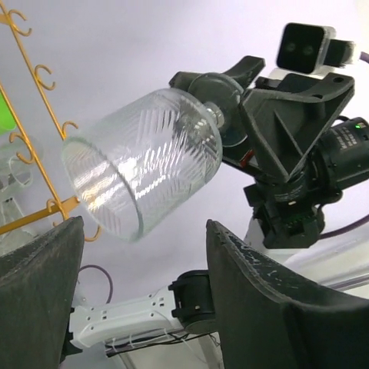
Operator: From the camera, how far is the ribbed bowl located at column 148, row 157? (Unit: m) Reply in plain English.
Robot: Depth: 0.157 m.
